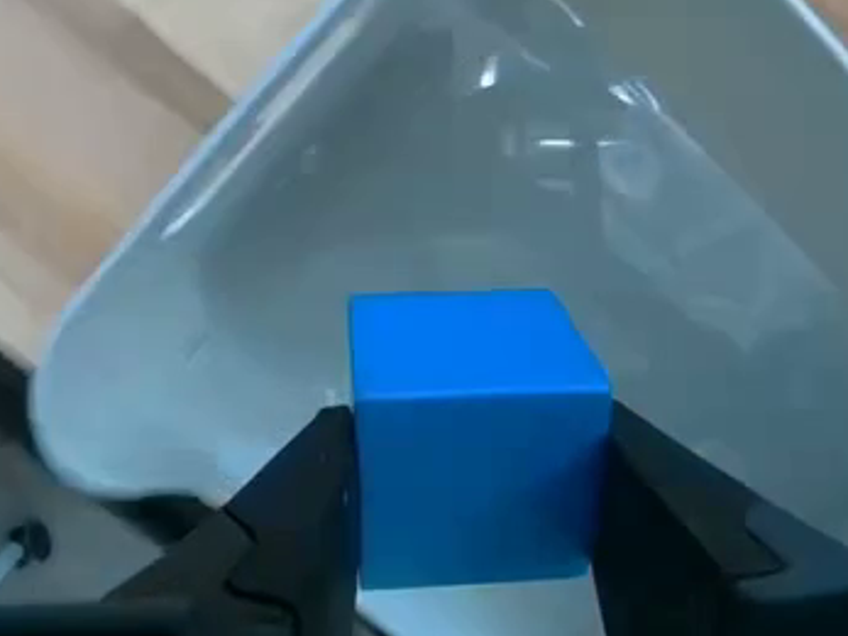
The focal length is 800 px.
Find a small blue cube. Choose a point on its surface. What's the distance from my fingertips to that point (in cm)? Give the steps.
Where the fingertips would meet: pixel (465, 437), depth ≈ 10.9 cm
Small blue cube: pixel (480, 377), depth ≈ 9.5 cm
Forward = object depth − fingertip depth = 9.5 − 10.9 = -1.4 cm
Right of the fingertips ≈ 0.0 cm
Down from the fingertips ≈ -0.9 cm
Total distance = √(forward² + right² + down²) = √((-1.4)² + 0.0² + (-0.9)²) = 1.7 cm
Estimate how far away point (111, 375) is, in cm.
15.4
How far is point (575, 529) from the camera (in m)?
0.10
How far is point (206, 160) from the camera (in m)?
0.13
